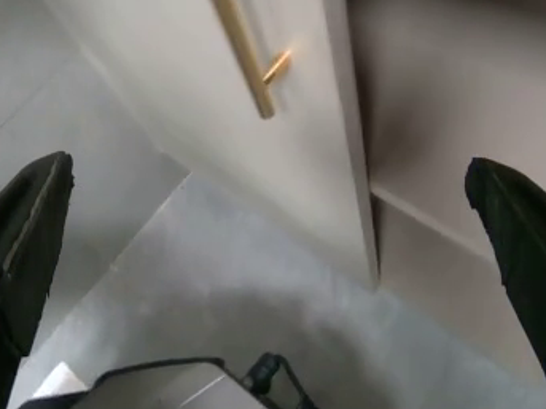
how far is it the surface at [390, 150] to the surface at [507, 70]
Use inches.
About 4.9 inches.
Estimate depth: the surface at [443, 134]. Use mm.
About 469 millimeters.
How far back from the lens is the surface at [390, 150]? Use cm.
About 47.8 centimeters.
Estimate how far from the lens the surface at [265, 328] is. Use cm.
About 86.3 centimeters.
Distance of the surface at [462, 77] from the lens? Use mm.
About 482 millimeters.
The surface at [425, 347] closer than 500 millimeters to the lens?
Nope.
